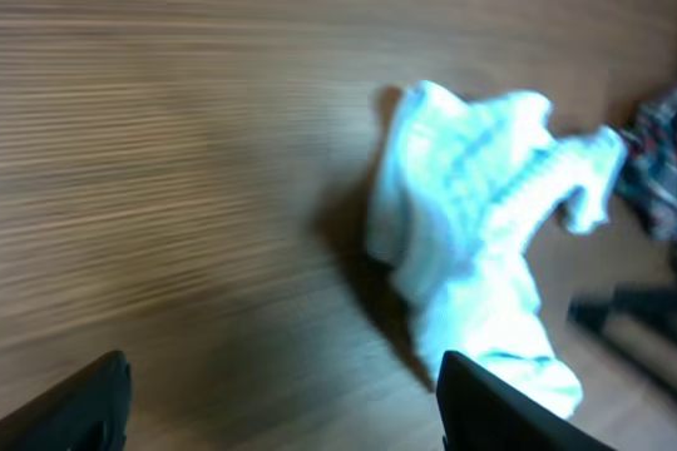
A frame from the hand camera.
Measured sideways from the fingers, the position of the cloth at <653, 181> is 29.5 centimeters to the right.
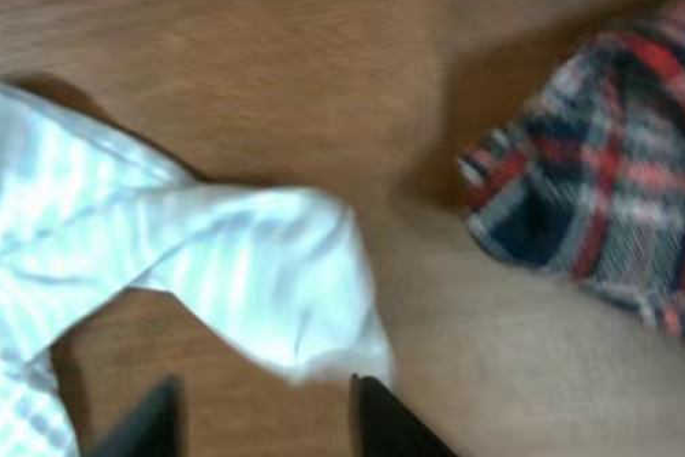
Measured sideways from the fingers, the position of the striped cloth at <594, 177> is 9.3 centimeters to the right.
